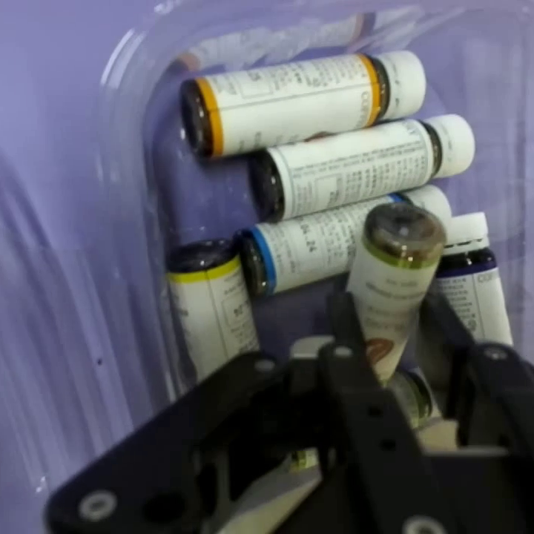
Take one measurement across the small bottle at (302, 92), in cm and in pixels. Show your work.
Actual size ≈ 2.3 cm
Edge pixels: (297, 62), (310, 137)
Size in pixels = √((310 − 297)² + (137 − 62)²) = 76 px
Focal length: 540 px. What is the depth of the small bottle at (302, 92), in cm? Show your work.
Distance = focal length × actual size ÷ size in pixels = 540 × 2.3 ÷ 76 = 16.3 cm
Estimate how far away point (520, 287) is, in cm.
25.6
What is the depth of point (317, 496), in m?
0.087
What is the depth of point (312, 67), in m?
0.171
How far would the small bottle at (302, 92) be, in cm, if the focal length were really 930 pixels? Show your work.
Distance = focal length × actual size ÷ size in pixels = 930 × 2.3 ÷ 76 = 28.1 cm
